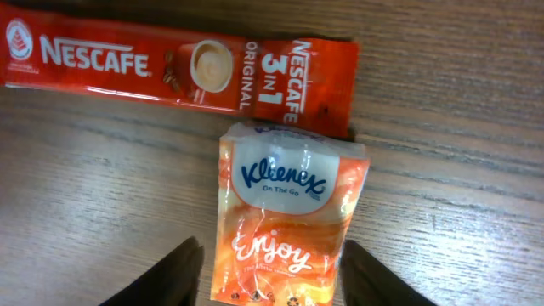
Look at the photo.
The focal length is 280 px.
The gap between the jaw tips and the Nescafe sachet is about 8 centimetres.
Centering the tool tip on the Kleenex tissue pack calls for a sideways translation of 1 centimetre to the right.
